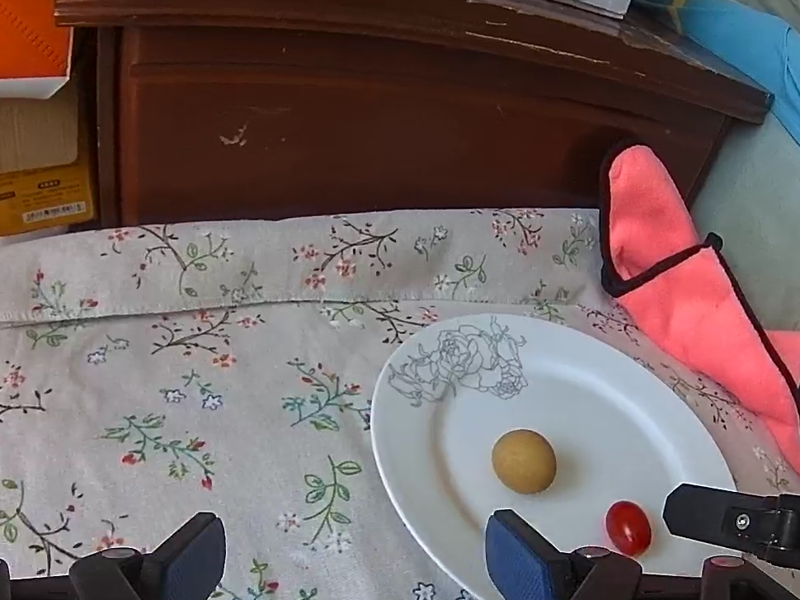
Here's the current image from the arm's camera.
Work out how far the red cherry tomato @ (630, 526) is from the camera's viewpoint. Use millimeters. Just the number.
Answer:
249
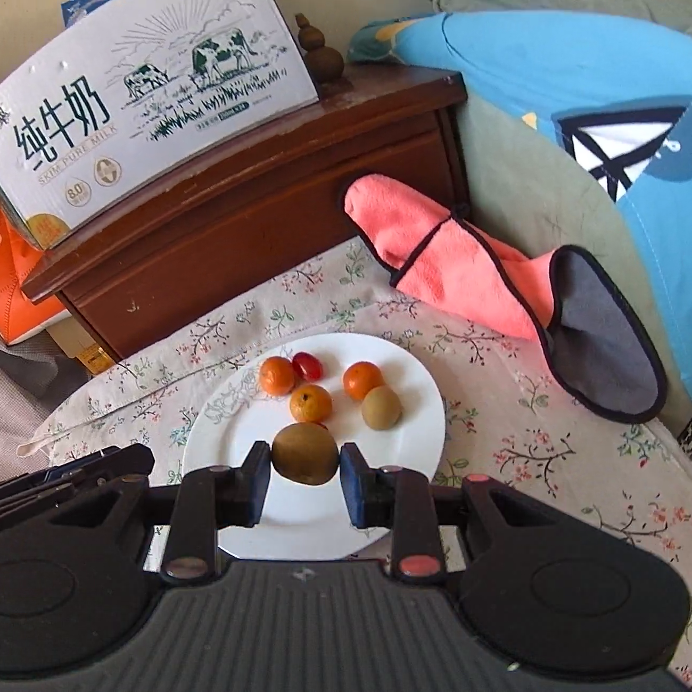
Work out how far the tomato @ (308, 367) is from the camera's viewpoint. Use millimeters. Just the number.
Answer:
321
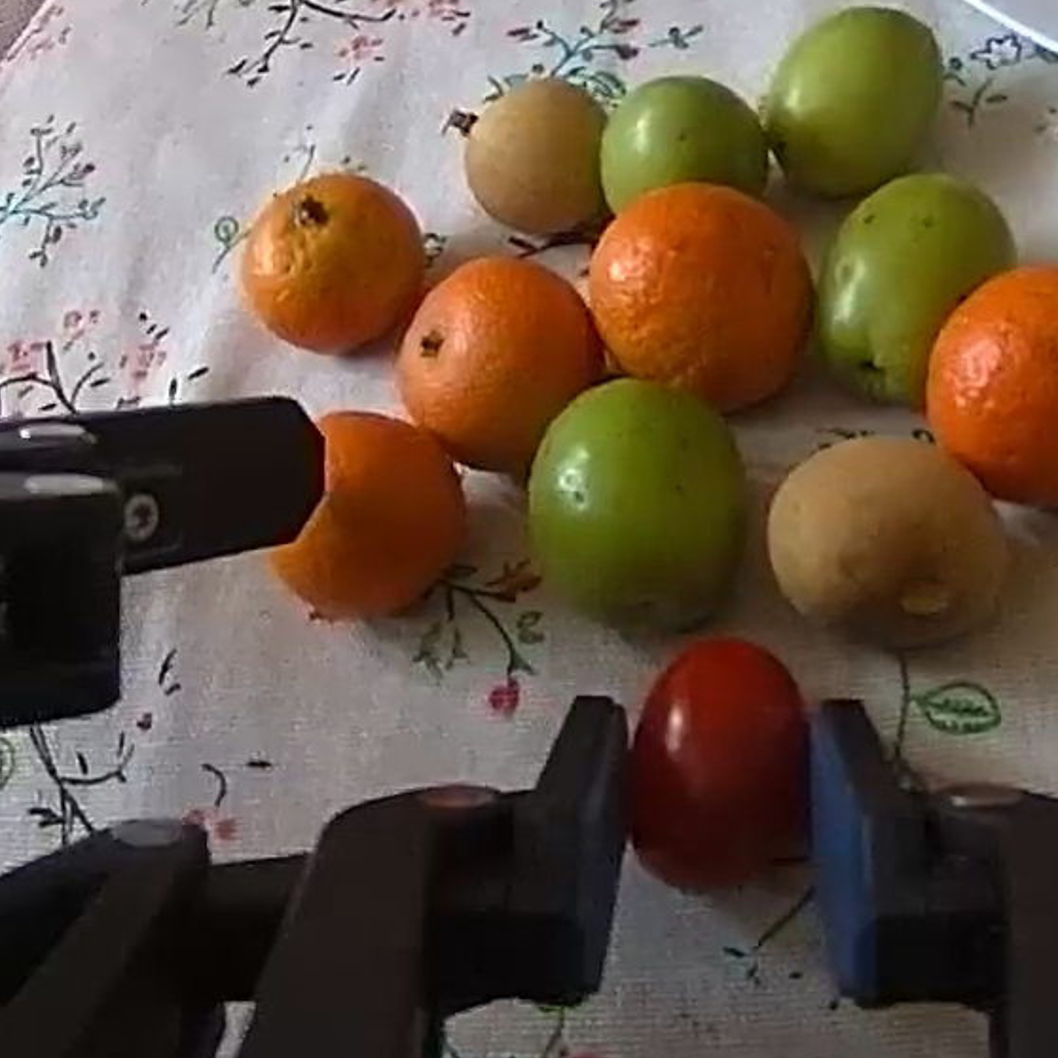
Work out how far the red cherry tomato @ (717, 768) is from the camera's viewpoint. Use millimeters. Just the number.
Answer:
131
